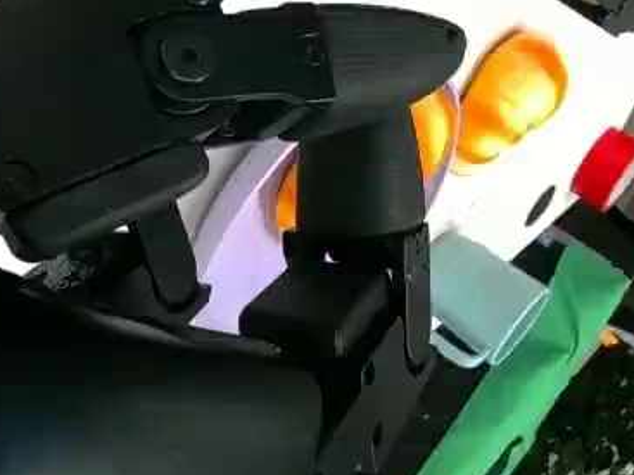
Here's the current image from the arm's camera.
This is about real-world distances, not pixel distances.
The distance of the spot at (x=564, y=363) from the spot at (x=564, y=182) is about 46.0 centimeters.
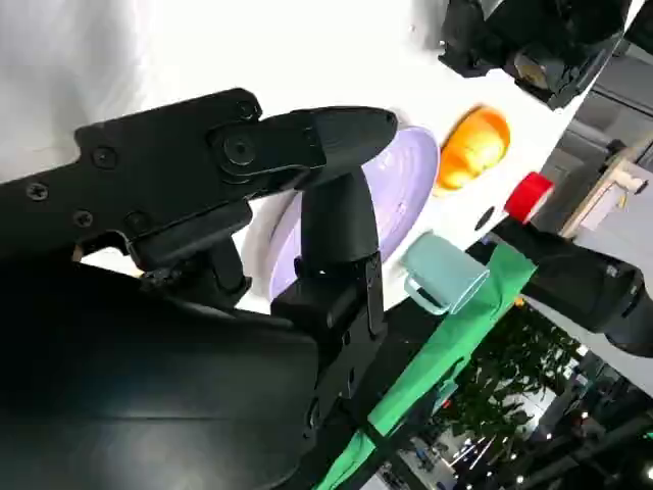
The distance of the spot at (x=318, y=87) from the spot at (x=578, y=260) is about 147.8 centimeters.
